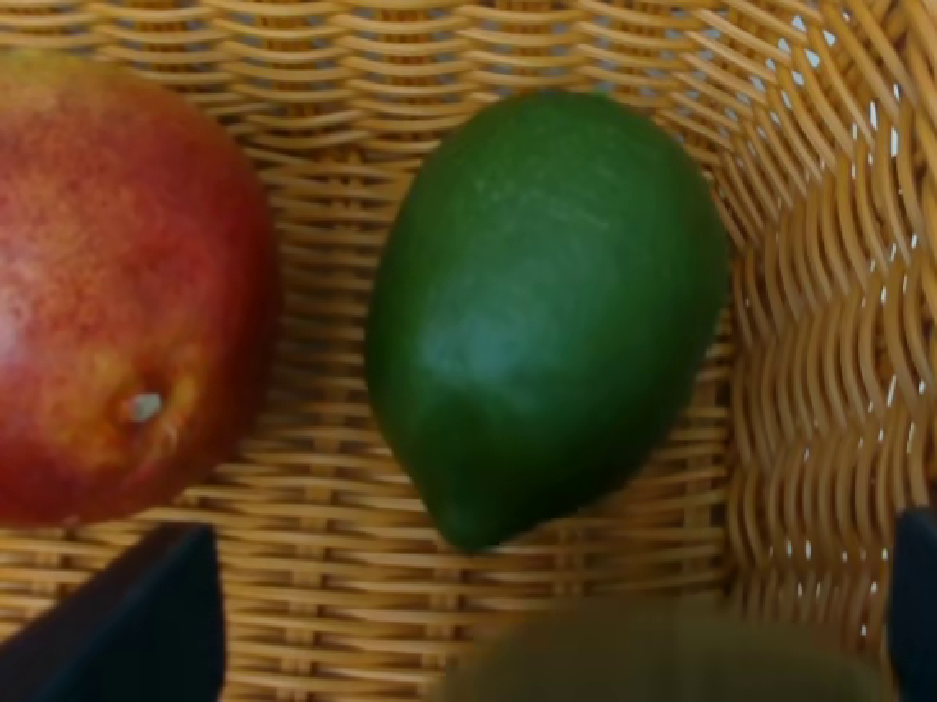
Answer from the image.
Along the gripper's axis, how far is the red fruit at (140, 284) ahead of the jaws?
~28 millimetres.
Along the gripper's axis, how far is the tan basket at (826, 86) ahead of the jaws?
~77 millimetres.
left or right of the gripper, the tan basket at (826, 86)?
Right.
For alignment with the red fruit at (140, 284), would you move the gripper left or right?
Left.
